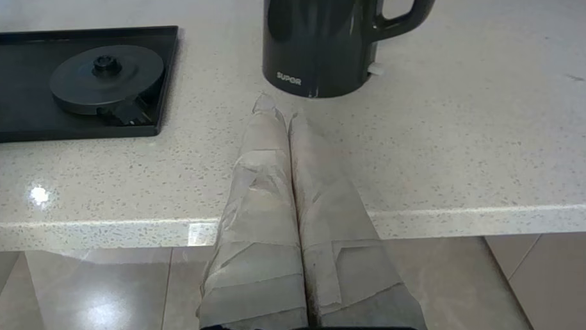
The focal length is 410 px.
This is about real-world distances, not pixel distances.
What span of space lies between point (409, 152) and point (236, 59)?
245 millimetres

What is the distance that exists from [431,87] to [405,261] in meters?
0.97

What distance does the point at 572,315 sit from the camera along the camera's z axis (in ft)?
3.50

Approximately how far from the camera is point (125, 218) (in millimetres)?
335

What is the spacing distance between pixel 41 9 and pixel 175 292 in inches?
35.83

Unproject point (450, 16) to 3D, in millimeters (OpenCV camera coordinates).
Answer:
(235, -224, 641)

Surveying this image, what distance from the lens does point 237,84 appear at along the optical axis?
0.48 meters

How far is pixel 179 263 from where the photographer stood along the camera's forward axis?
1.31m

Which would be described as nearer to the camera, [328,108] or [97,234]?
[97,234]

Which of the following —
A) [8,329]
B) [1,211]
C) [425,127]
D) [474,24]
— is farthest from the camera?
[8,329]

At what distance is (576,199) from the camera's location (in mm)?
395

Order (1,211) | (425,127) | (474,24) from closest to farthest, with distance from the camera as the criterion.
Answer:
1. (1,211)
2. (425,127)
3. (474,24)

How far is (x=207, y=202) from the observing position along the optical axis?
352 mm

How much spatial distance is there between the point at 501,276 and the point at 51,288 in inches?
55.21

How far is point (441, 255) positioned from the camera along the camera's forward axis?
1.39m

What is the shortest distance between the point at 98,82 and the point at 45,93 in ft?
0.22

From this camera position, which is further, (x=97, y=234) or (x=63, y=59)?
(x=63, y=59)

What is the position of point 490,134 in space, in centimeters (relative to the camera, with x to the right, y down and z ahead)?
(20.3, -3.2, 44.7)

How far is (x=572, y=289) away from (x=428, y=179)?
0.90m

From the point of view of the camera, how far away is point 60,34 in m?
0.52

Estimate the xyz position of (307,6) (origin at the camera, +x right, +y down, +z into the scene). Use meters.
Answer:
(0.013, -0.158, 0.412)

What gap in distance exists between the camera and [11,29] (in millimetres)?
540

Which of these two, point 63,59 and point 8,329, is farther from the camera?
point 8,329
